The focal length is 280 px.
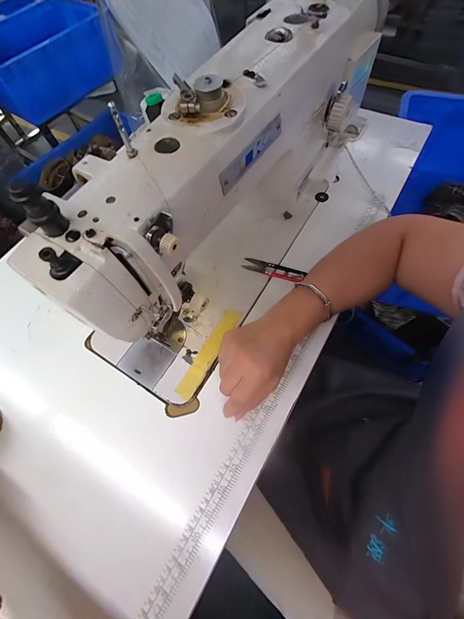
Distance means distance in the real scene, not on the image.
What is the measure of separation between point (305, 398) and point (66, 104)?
1401 mm

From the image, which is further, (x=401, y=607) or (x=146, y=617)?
(x=146, y=617)

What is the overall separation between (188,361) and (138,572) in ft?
0.739

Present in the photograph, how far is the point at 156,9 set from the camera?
18.41 inches

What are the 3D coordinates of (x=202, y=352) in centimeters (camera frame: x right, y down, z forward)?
(-4.0, 5.9, 38.7)

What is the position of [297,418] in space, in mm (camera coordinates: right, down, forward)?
(113, 190, 492)

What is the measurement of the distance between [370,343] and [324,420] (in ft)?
1.307

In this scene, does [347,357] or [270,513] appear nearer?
[270,513]

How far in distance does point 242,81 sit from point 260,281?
0.243m

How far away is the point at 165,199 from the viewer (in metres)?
0.217

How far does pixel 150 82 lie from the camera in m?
0.531

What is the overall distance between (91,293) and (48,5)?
1654 mm

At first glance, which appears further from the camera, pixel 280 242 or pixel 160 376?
pixel 280 242

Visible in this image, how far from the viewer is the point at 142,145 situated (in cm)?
23.6

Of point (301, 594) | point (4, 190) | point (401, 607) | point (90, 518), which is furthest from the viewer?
point (4, 190)

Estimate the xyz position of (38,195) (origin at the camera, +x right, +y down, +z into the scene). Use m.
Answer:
(-0.127, -0.075, 0.180)

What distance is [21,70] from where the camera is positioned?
0.912 meters

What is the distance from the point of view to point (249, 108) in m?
0.257

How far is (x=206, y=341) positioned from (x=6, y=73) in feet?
3.869

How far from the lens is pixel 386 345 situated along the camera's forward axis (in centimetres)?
78.2

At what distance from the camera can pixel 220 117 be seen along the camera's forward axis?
0.804 ft

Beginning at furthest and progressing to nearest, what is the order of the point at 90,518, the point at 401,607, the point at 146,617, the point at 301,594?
the point at 301,594 > the point at 90,518 > the point at 146,617 > the point at 401,607

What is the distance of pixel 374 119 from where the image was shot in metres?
0.562
